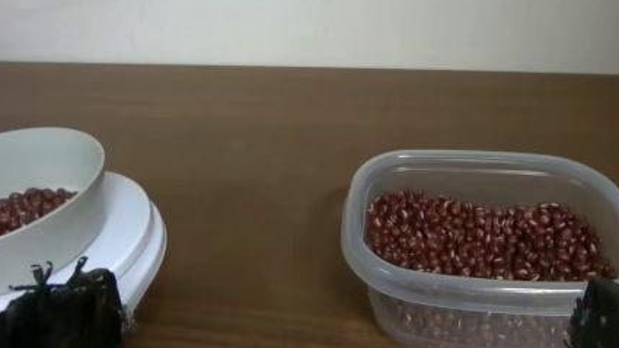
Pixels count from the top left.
Tell me whether the jaws would still fall short of the bowl seen at (x=48, y=156) once pushed 10 centimetres along their axis. Write 1 for yes and 0 for no.
1
From the wrist camera, does the bowl seen at (x=48, y=156) show up left or right of the gripper? Tell me briefly.
From what I can see, left.
